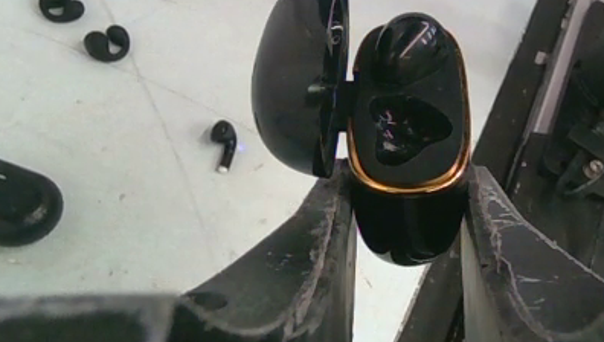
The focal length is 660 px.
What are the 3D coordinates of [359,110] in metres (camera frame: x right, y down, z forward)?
(0.011, -0.011, 0.122)

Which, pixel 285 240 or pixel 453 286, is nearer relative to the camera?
pixel 285 240

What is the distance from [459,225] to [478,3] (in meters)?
0.428

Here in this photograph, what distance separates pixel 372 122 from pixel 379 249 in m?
0.026

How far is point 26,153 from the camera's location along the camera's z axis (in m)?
0.391

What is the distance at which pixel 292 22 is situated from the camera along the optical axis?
11.8 centimetres

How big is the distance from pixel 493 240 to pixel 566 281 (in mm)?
18

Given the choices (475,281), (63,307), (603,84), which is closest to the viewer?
(63,307)

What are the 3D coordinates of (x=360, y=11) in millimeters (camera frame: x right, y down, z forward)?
(45, -120, 486)

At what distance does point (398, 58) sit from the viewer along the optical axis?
126mm

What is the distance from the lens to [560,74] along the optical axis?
0.473 meters

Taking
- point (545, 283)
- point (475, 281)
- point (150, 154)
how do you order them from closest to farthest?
point (545, 283)
point (475, 281)
point (150, 154)

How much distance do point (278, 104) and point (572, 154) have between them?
1.189 feet

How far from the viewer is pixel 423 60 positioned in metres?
0.126

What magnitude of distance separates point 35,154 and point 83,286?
0.272ft

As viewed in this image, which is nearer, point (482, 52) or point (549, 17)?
point (482, 52)

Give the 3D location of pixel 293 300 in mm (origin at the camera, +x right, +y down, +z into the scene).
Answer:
(0, 15, 80)

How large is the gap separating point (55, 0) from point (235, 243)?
0.653 ft

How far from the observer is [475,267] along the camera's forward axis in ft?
0.335

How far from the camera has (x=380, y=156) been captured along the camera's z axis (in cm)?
11.8

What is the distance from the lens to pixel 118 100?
417 mm

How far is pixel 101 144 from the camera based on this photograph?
400 mm

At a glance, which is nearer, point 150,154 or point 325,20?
point 325,20
